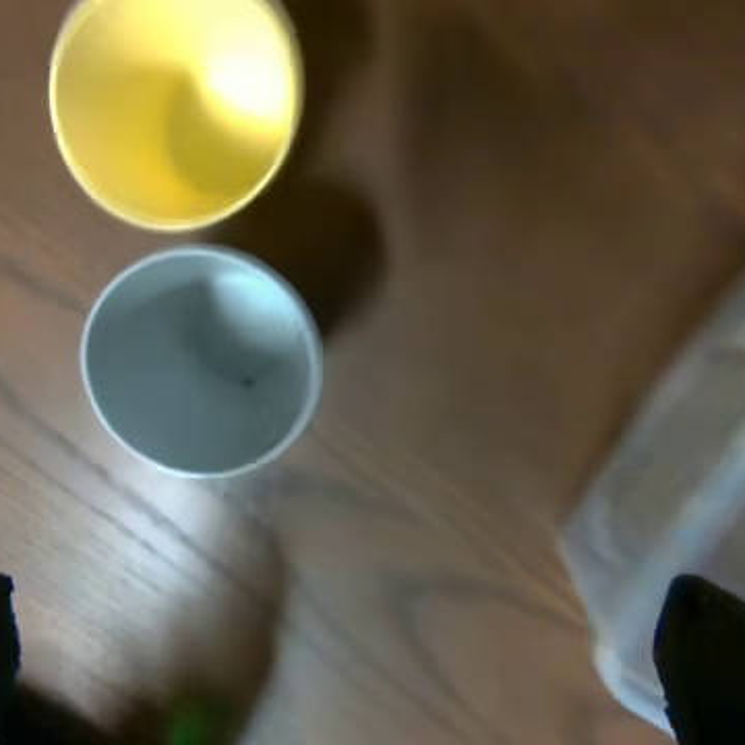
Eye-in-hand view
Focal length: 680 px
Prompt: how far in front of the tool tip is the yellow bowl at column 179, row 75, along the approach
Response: 22.5 cm

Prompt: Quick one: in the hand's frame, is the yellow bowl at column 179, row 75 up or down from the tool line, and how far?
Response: up by 6.1 cm

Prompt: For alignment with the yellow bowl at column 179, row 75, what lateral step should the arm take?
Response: left by 6.0 cm

